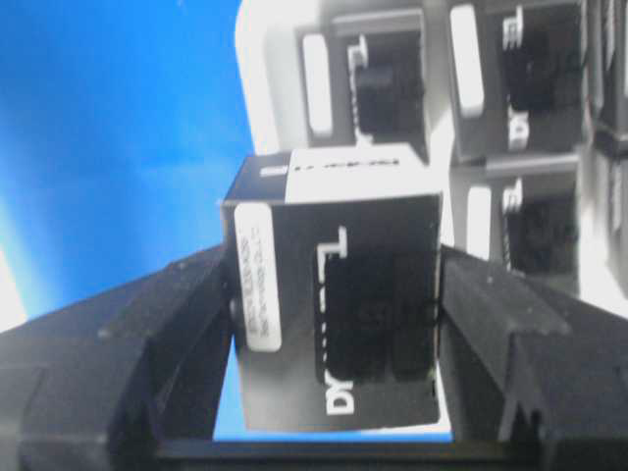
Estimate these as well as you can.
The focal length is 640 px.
Operator: depth of pixel (239, 246)
Tell me briefly.
Robot: 12.9 cm, roughly.
Operator: From this vantage point, how far off is pixel (44, 91)? Tell me briefly.
Robot: Depth: 29.9 cm.
Operator: Is pixel (263, 373) nearer the camera than pixel (108, 279), or is it the reverse? Tell me briefly.
Robot: pixel (263, 373)
Operator: Of pixel (39, 119) and pixel (248, 379), which is a longer way from the camera? Answer in a sentence.
Robot: Pixel (39, 119) is further away.
